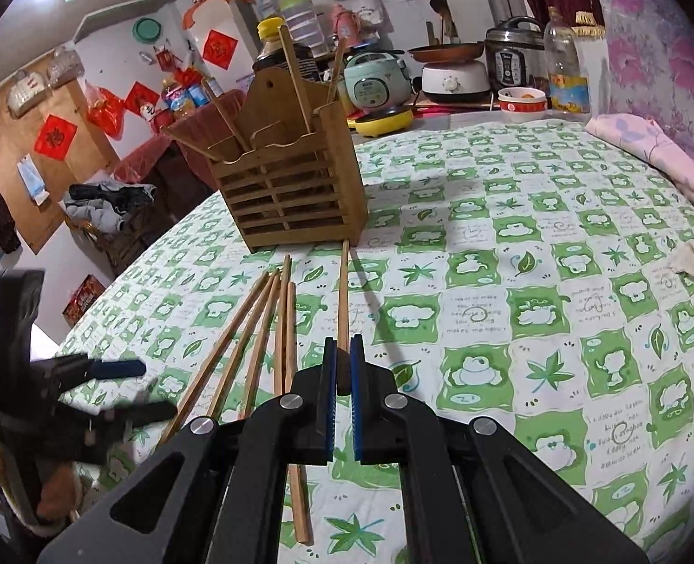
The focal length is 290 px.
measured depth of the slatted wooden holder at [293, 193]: 27.4 centimetres.
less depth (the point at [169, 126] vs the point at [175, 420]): The point at [175, 420].
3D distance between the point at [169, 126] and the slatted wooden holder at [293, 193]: 169.5 centimetres.
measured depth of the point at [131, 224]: 145.7 centimetres.
